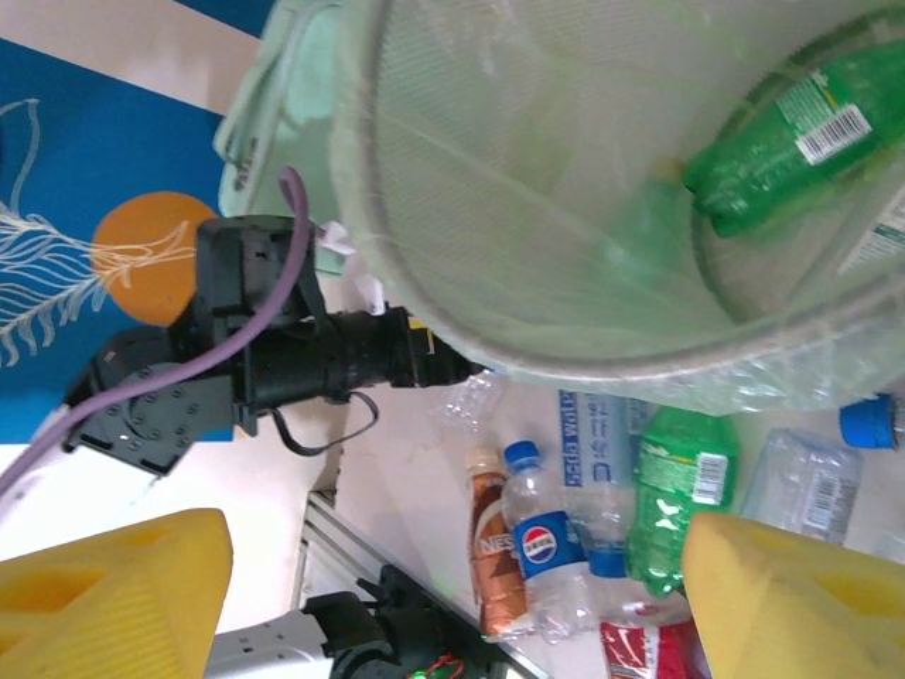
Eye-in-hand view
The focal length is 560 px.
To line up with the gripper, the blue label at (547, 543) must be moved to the left in this image.
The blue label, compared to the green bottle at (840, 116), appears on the left side in the image.
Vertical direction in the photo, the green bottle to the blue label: down.
